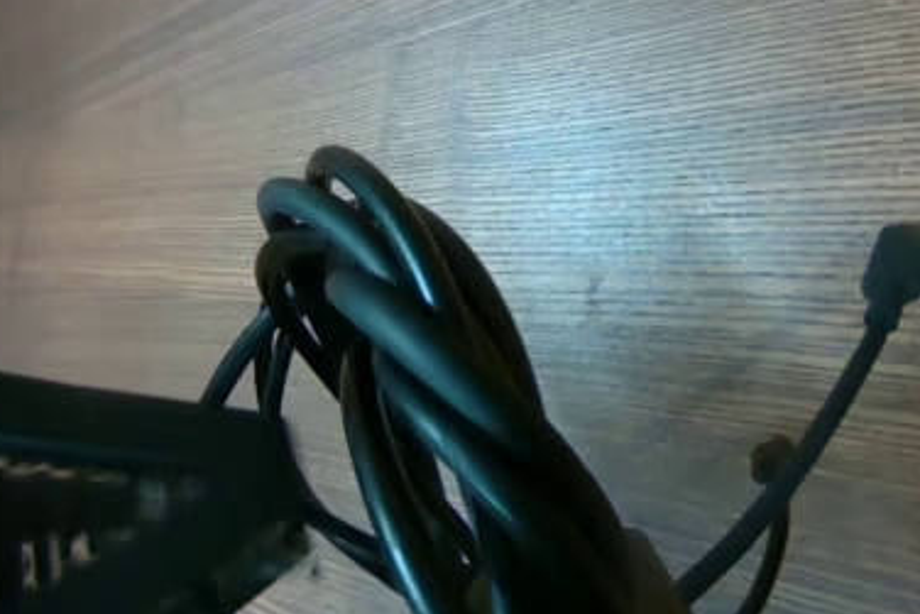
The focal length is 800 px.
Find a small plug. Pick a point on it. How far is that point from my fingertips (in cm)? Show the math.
Where the fingertips would meet: pixel (580, 565), depth: about 9.5 cm
Small plug: pixel (908, 240), depth: about 18.2 cm
Forward = object depth - fingertip depth = 18.2 - 9.5 = 8.7 cm
Right of the fingertips: about 7.5 cm
Down from the fingertips: about -4.2 cm
Straight-line distance = sqrt(forward^2 + right^2 + down^2) = sqrt(8.7^2 + 7.5^2 + (-4.2)^2) = 12.2 cm
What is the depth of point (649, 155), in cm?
23.0
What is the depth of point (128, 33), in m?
0.449
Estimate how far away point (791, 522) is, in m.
0.192
